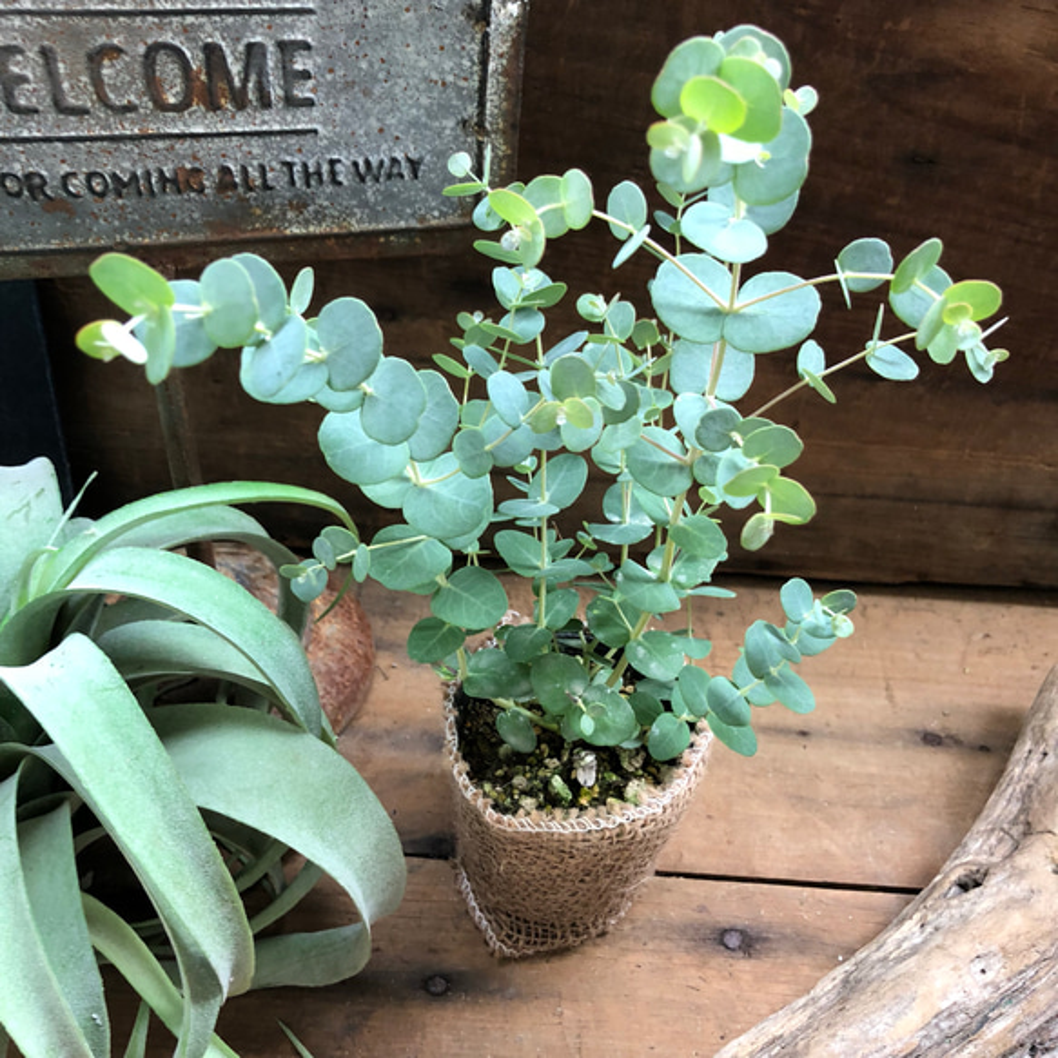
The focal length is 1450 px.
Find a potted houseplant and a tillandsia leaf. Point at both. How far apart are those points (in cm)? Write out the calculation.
Potted houseplant: pixel (538, 440), depth: about 45.7 cm
Tillandsia leaf: pixel (176, 507), depth: about 49.8 cm
Difference across the image: about 12.5 cm
Depth difference = 49.8 - 45.7 = 4.1 cm
Straight-line distance = sqrt(difference across the image^2 + depth difference^2) = sqrt(12.5^2 + 4.1^2) = 13.2 cm
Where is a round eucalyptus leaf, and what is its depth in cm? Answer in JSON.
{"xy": [777, 166], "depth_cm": 37.3}
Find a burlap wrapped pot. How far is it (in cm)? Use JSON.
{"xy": [558, 855], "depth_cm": 54.8}
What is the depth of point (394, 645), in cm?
76.4
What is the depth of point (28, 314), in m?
0.682
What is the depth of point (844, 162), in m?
0.652
